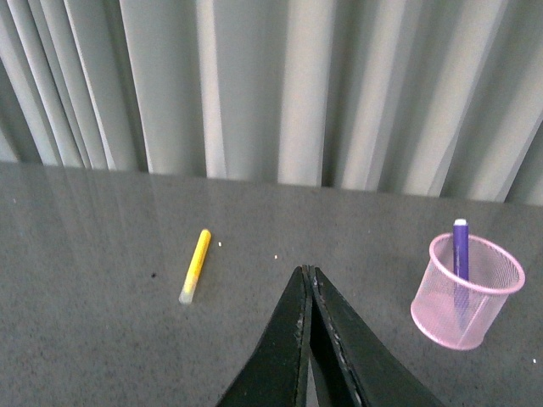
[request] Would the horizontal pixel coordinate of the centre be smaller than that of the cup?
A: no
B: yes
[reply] B
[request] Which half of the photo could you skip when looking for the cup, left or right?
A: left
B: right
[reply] A
